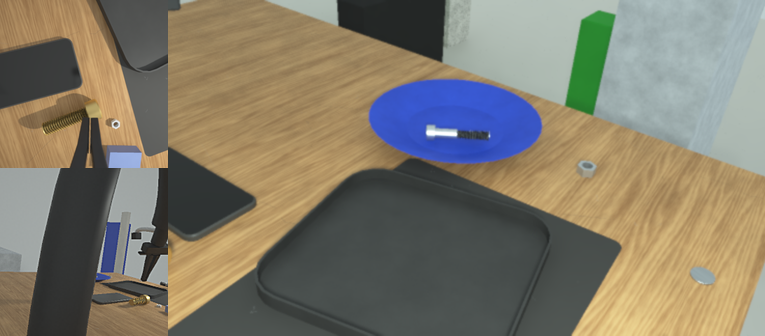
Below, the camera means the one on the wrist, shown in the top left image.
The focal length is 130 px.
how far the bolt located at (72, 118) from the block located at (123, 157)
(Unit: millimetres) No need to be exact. 101 mm
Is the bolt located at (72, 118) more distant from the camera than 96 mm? Yes
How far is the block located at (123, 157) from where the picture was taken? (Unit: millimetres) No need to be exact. 198 mm
